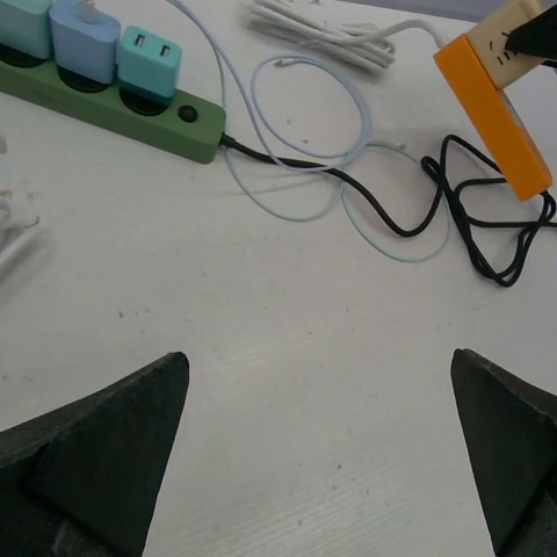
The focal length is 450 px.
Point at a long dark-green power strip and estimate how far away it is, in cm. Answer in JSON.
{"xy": [194, 139], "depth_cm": 37.5}
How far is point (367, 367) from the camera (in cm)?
40.4
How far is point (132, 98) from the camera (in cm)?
35.7
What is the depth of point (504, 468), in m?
0.103
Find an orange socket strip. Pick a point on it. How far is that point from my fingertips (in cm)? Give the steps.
Where the fingertips would meet: pixel (320, 357), depth ≈ 14.8 cm
Orange socket strip: pixel (485, 103), depth ≈ 38.5 cm
Forward = object depth − fingertip depth = 38.5 − 14.8 = 23.7 cm
Right of the fingertips ≈ 12.8 cm
Down from the fingertips ≈ -17.7 cm
Straight-line distance = √(forward² + right² + down²) = √(23.7² + 12.8² + (-17.7)²) = 32.2 cm
